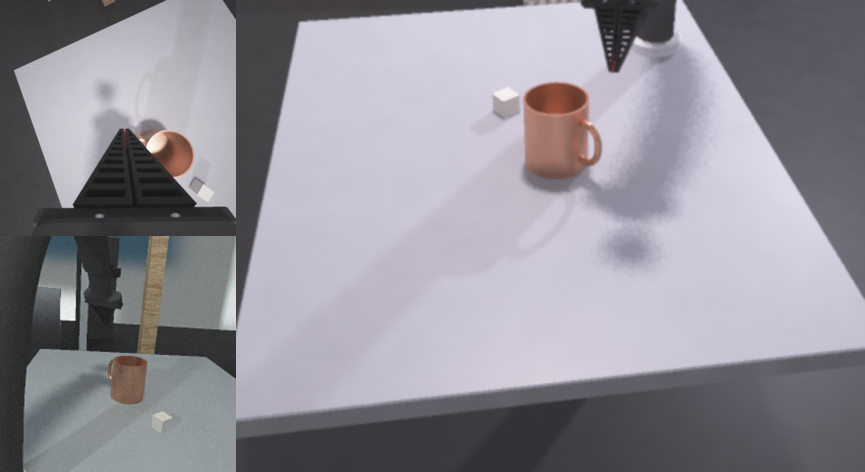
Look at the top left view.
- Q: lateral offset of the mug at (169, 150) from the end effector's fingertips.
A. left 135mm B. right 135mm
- B
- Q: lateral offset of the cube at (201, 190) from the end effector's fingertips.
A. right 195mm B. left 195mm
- A
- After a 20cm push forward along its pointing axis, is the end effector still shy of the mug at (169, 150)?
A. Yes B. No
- B
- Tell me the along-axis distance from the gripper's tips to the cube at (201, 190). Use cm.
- 2.3cm
